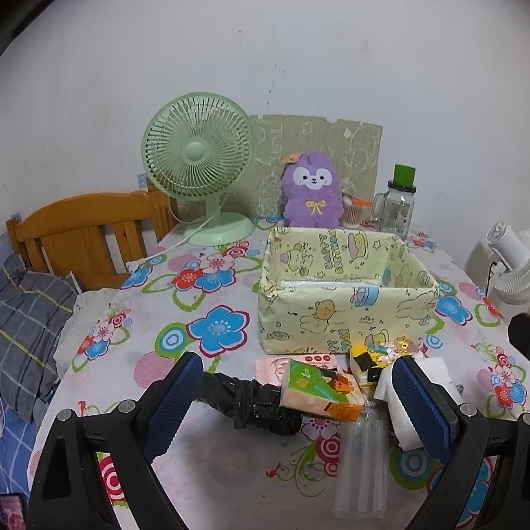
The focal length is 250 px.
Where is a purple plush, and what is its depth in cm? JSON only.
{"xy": [314, 196], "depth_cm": 53.8}
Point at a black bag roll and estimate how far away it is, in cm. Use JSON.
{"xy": [249, 402], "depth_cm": 20.5}
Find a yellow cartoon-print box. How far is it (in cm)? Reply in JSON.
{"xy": [347, 314], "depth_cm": 24.7}
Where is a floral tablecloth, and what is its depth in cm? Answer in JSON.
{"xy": [212, 322], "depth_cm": 32.8}
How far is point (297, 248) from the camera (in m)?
0.37
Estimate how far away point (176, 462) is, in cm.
16.8
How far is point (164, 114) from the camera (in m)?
0.32
